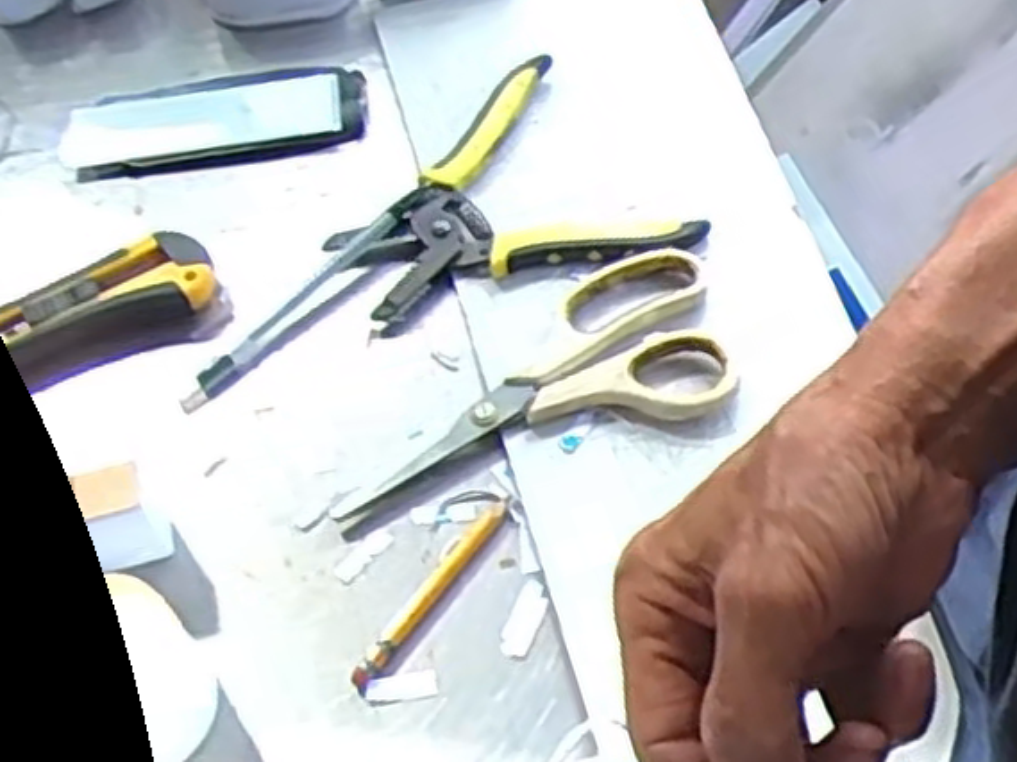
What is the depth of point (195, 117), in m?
0.61
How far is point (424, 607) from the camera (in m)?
0.46
